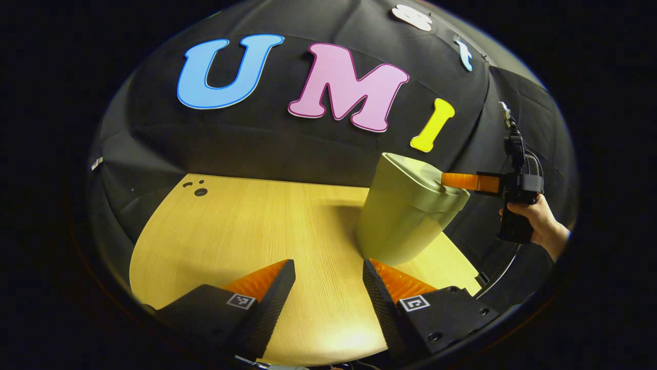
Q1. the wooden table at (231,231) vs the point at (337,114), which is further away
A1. The point at (337,114)

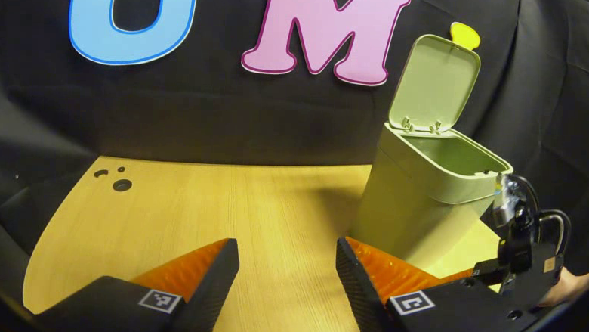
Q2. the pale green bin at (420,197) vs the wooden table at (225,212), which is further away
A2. The wooden table

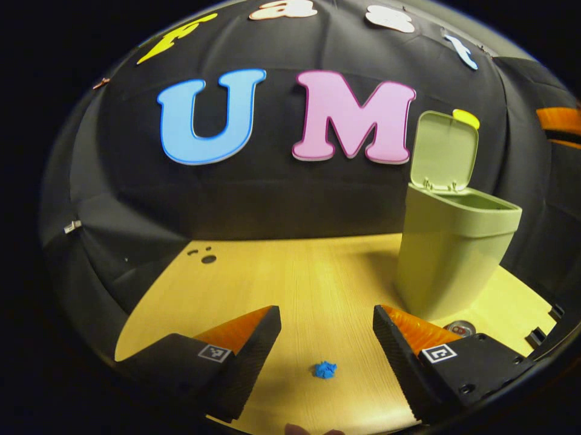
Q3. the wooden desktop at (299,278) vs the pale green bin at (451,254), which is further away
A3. The wooden desktop

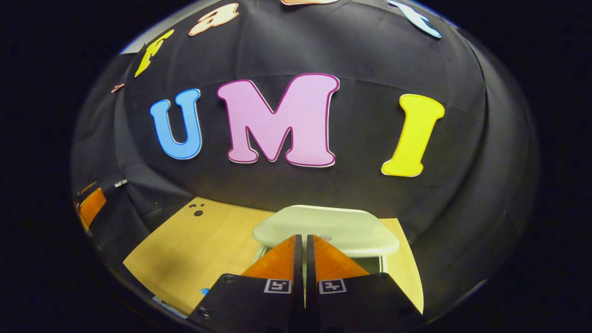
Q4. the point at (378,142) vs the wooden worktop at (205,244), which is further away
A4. The wooden worktop at (205,244)

